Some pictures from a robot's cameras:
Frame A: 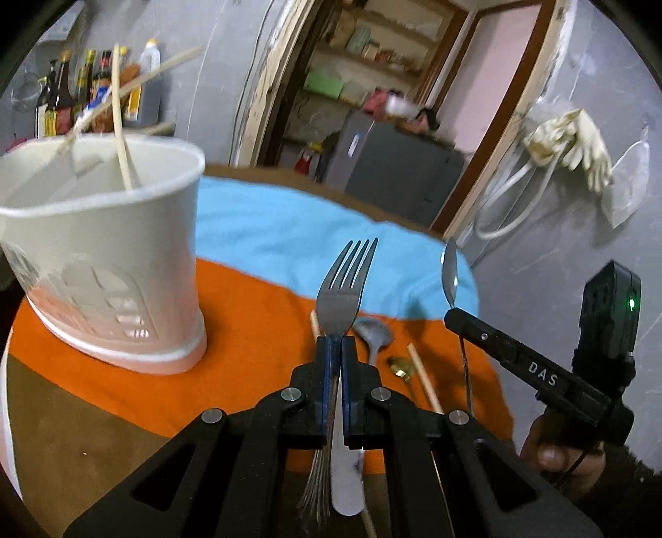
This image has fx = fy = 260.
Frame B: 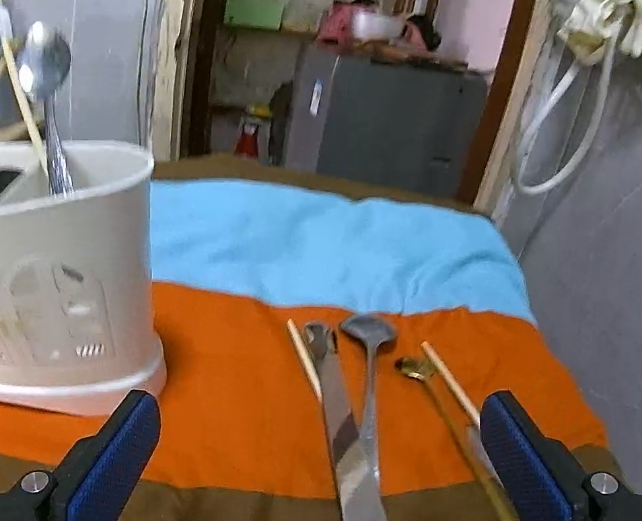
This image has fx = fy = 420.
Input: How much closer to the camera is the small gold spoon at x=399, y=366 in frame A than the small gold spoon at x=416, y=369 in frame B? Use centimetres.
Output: 5.5
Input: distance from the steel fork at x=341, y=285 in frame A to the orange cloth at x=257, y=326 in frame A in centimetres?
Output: 8.2
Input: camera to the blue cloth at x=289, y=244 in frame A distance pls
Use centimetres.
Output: 26.5
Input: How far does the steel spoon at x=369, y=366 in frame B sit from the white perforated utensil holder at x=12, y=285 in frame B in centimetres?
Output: 20.5
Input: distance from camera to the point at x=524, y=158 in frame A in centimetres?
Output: 54.4
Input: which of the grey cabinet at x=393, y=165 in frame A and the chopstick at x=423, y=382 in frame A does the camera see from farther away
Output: grey cabinet
